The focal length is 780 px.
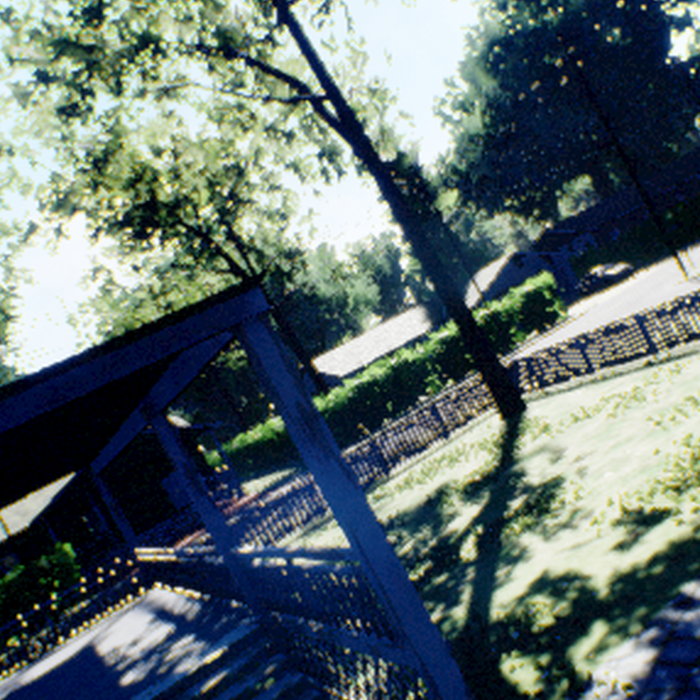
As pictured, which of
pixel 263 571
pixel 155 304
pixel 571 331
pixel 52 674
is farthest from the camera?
pixel 155 304

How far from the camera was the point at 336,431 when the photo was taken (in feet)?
141

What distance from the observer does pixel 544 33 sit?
78.5 m

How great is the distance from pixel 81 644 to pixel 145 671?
649 centimetres

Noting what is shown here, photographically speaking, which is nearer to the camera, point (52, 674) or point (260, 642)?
point (260, 642)

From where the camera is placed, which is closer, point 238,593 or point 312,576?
point 312,576

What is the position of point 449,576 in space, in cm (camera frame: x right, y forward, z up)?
(154, 1177, -347)

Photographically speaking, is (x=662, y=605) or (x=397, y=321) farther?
(x=397, y=321)

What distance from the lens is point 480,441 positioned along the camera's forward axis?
21.8 metres

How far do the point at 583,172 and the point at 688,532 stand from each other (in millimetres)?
76006

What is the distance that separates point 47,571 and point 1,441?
30719 mm

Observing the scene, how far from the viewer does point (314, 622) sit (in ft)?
29.0

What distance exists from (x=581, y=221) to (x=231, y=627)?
224 ft

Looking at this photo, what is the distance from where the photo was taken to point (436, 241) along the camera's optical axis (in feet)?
258

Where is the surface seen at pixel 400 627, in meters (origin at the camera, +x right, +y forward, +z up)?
(0.42, 6.33, -2.29)

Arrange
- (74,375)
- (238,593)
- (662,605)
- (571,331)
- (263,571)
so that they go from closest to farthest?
(74,375), (662,605), (263,571), (238,593), (571,331)

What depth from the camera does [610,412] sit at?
55.0ft

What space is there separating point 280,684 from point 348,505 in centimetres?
437

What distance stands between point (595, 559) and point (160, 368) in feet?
18.7

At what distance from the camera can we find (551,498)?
12712mm

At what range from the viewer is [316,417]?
20.9 feet

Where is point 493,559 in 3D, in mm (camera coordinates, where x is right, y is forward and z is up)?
(2150, 11443, -3130)

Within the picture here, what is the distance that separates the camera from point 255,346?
6310 mm
